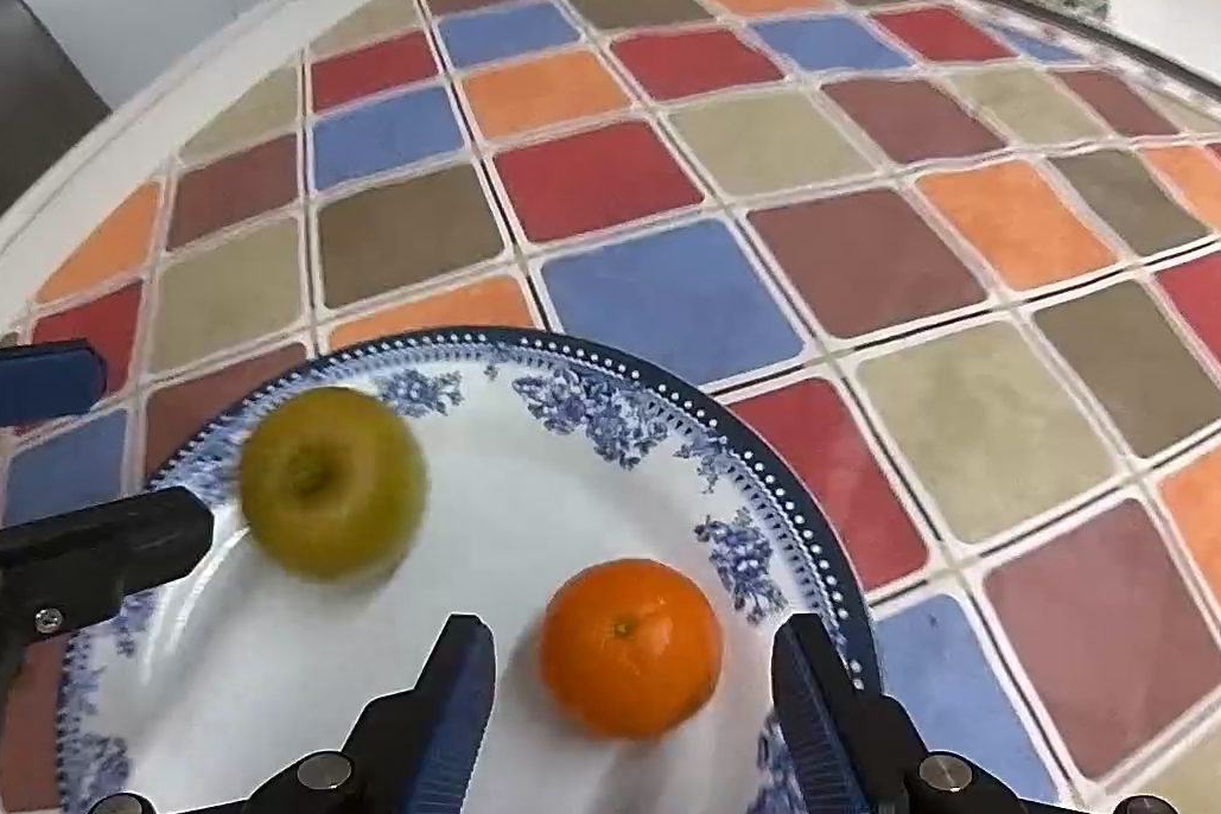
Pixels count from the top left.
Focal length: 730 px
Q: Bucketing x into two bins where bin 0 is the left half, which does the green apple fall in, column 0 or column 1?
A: Column 0
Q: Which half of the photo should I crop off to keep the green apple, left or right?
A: Right
